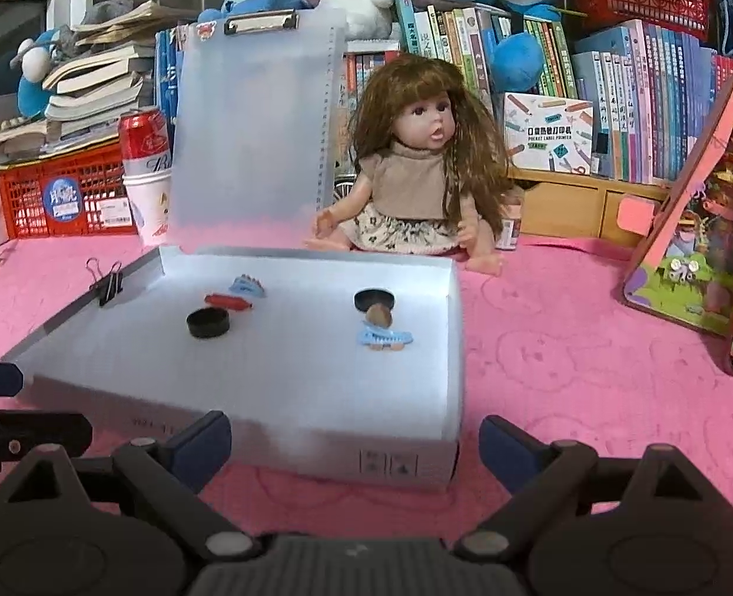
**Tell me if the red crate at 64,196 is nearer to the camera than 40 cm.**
No

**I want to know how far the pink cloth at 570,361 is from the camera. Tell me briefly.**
The camera sees the pink cloth at 570,361 at a depth of 29.5 cm.

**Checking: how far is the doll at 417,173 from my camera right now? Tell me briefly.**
The estimated depth of the doll at 417,173 from the camera is 45.9 cm.

